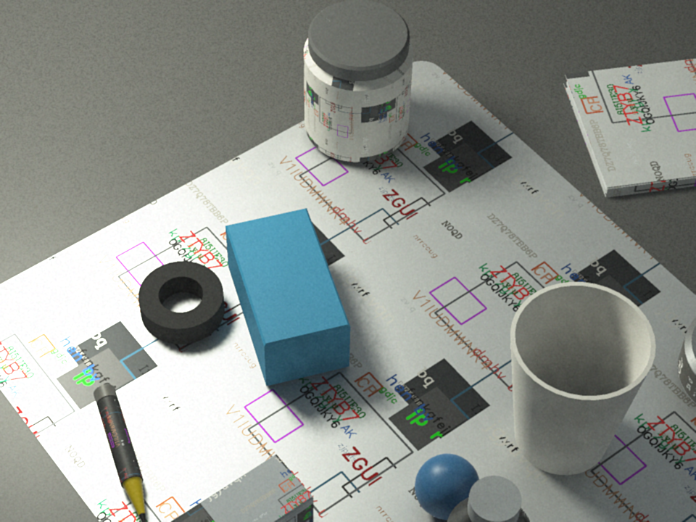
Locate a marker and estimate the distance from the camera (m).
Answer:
(121, 446), 1.042 m

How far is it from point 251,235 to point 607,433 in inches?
11.33

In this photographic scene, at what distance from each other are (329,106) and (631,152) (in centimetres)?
24.1

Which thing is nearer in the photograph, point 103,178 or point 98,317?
point 98,317

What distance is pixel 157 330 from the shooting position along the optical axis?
1.107 m

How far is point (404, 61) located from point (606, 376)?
0.942ft

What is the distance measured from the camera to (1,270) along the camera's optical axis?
3.782 feet

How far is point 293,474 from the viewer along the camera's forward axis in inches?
39.58

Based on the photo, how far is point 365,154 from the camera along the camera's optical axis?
3.972ft

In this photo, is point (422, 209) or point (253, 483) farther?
point (422, 209)

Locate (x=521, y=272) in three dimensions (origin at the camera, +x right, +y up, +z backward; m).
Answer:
(0.129, -0.009, -1.158)

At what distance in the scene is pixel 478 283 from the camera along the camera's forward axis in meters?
1.152

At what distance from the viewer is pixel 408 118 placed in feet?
4.024

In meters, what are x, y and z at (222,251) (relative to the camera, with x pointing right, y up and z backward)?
(-0.094, 0.007, -1.167)

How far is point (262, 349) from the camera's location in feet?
3.488

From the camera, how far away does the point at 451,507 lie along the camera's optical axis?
1.001 m

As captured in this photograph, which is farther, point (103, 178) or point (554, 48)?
point (554, 48)

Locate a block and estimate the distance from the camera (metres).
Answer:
[288, 296], 1.078 metres

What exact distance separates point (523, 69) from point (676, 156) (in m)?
0.154
